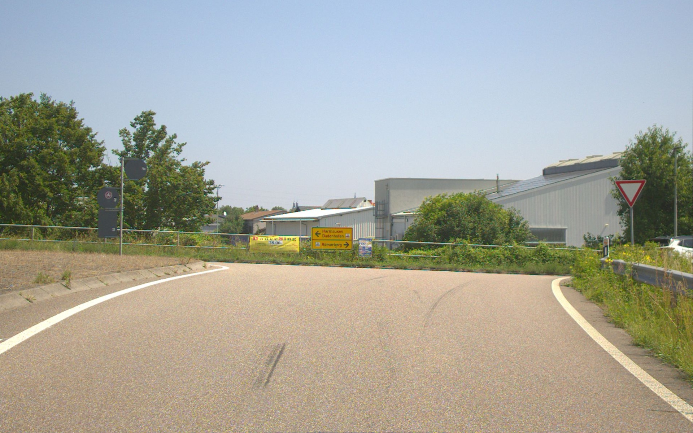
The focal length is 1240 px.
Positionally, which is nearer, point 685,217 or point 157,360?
point 157,360

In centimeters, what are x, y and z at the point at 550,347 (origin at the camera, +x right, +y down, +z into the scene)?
(220, 143, 1319)

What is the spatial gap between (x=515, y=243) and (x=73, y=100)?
2089 cm

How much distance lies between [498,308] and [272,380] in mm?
8621

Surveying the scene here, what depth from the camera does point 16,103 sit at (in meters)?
55.1

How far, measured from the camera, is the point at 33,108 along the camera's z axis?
181ft

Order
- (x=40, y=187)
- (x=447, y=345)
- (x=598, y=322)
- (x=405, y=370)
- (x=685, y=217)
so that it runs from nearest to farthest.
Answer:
(x=405, y=370), (x=447, y=345), (x=598, y=322), (x=40, y=187), (x=685, y=217)

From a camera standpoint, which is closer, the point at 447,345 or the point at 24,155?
the point at 447,345

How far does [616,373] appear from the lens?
37.2 ft

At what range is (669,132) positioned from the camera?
58546mm

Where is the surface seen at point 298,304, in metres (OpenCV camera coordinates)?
(-0.63, 1.26, 16.99)

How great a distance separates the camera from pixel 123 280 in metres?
20.1

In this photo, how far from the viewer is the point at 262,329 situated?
13.4m

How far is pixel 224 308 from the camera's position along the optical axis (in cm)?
1582

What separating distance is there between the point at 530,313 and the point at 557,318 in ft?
2.02

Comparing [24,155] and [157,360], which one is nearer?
[157,360]

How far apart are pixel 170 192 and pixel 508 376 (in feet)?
147

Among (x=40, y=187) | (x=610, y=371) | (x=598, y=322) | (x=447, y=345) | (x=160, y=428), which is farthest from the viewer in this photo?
(x=40, y=187)

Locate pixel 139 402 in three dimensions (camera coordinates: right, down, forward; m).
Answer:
(-1.47, 1.35, 8.87)

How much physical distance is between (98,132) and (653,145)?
2603 centimetres

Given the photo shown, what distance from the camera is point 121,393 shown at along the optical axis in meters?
9.17

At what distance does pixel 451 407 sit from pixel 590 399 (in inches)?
51.6

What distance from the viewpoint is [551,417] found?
346 inches
